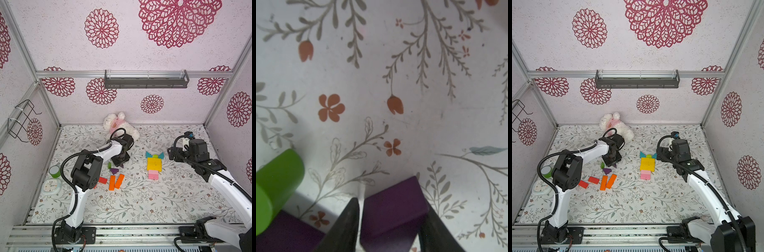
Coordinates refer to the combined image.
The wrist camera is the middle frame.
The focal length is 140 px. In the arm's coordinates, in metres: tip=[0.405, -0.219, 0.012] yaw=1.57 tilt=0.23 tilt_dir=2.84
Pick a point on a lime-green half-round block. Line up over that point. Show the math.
Lime-green half-round block: at (266, 195)
Going straight down, the gripper lands at: (390, 201)
Gap right in the picture ≈ -0.061 m
Gap up in the picture ≈ 0.025 m
Picture right, in the arm's axes = (cos(yaw), sin(yaw)) = (cos(1.57), sin(1.57)) = (0.001, 1.000)
Picture up, in the arm's axes = (-sin(yaw), cos(yaw)) = (-1.000, 0.001)
Move = gap right · picture right + gap up · picture up = -0.061 · (0.001, 1.000) + 0.025 · (-1.000, 0.001) = (-0.025, -0.061) m
New position = tip + move = (0.405, -0.219) + (-0.025, -0.061) = (0.380, -0.280) m
Length of the move = √((-0.025)² + (-0.061)²) = 0.066 m
Already lined up (within 0.02 m)? 0.066 ≥ 0.02, so no
